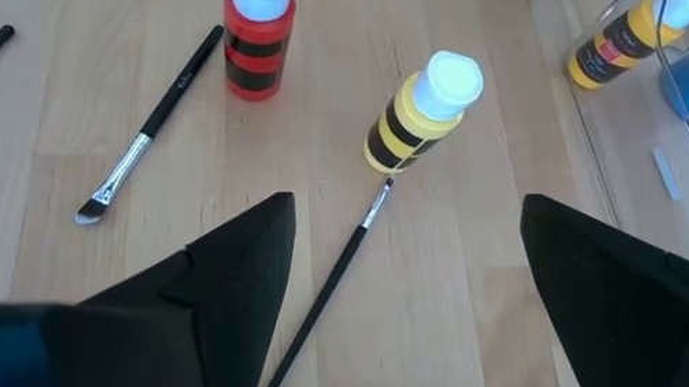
How far should the fingers shift up or down, in the wrist frame, to be in line with the brush near (338, 272)? A rough figure will do. Use a full sentence. Answer: Looking through the wrist camera, the vertical separation between the gripper's forward line and the brush near (338, 272) is 102 mm down.
To center the gripper on the yellow bottle near (425, 110), go left or right? Use a full sentence. Answer: The lateral correction needed for the yellow bottle near (425, 110) is to the right.
To center the red bottle near (259, 21) on the gripper's axis, what sideways and vertical motion is required? A rough figure will do. Use a full sentence. Answer: Depth aside, aligning with the red bottle near (259, 21) needs a move of 62 mm to the left and 32 mm up.
Sideways adjustment for the brush near (338, 272)? A rough figure will do. Use a full sentence. Answer: To line the gripper up with the brush near (338, 272), it needs to move 29 mm to the left.
Estimate depth: the yellow bottle near (425, 110). A rough figure will do. Use a full sentence. Answer: Measured from the camera, the yellow bottle near (425, 110) is 210 mm away.
